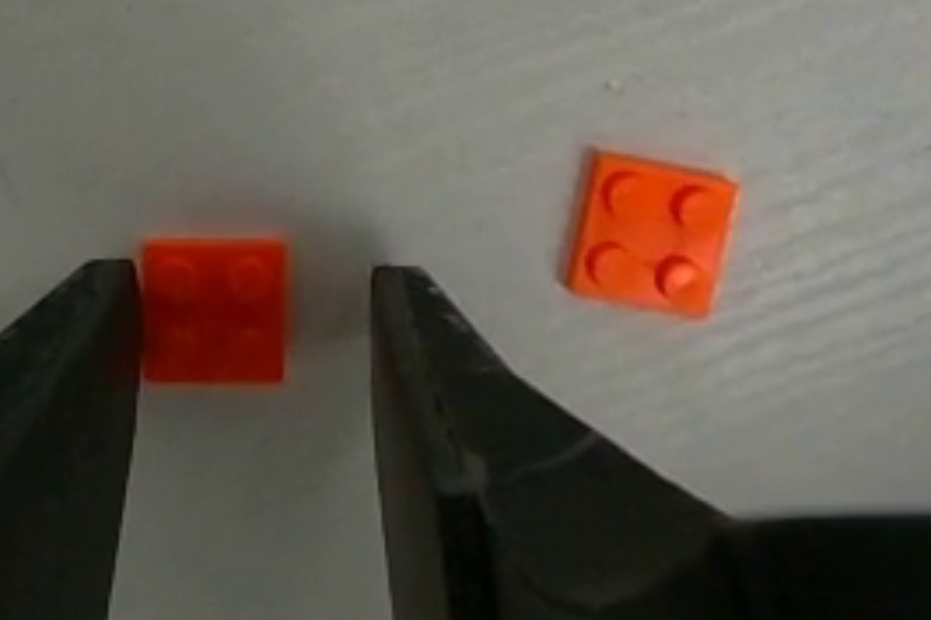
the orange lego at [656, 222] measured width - 1.7 centimetres
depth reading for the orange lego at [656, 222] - 15.3 centimetres
